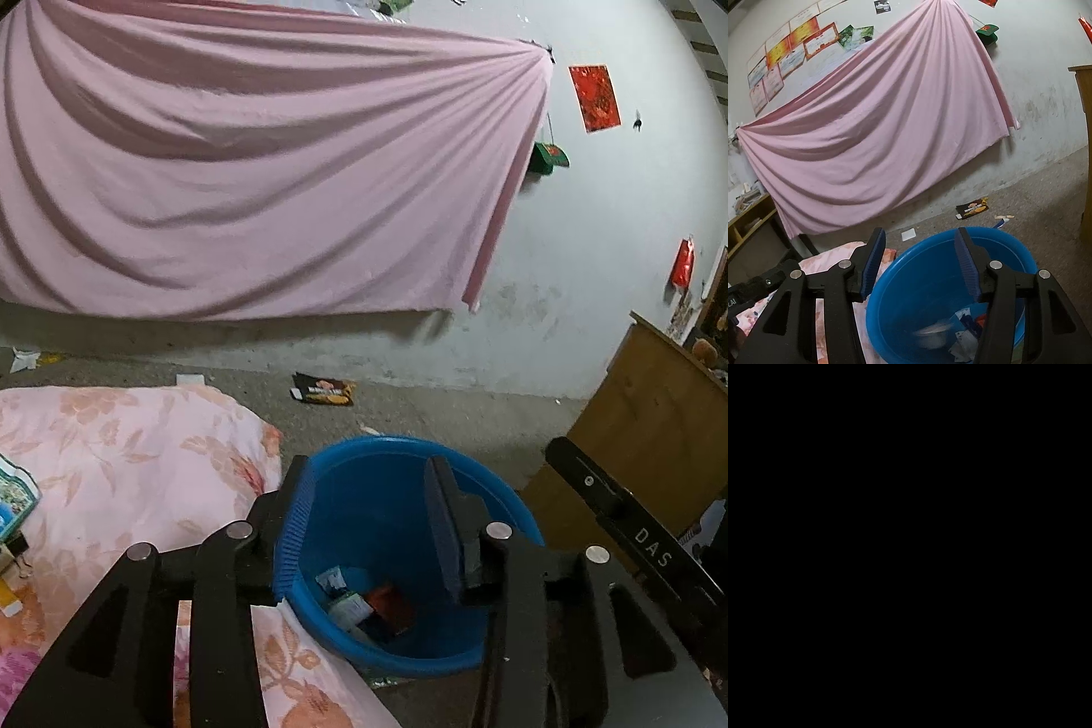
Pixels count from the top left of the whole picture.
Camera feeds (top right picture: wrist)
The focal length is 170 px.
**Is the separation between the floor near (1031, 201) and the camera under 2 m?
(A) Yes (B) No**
A

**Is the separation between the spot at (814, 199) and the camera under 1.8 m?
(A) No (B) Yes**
B

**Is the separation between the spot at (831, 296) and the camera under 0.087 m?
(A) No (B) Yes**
B

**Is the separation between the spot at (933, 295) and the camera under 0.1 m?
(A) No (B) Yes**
A

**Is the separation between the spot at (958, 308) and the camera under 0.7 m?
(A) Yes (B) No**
A

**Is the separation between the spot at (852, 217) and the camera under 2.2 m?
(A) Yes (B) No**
A

